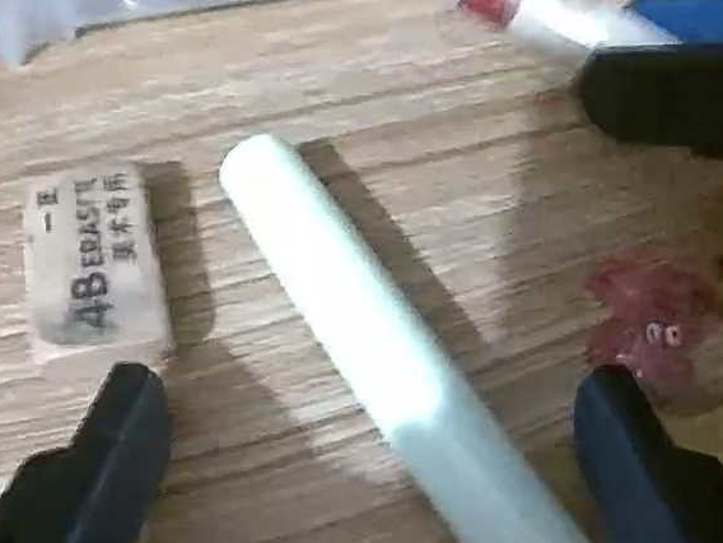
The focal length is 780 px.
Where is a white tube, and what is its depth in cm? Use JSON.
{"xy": [509, 523], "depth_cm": 10.4}
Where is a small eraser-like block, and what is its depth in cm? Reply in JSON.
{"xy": [92, 263], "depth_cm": 12.9}
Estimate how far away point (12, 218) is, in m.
0.15
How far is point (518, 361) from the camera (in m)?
0.13
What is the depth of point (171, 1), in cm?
17.9
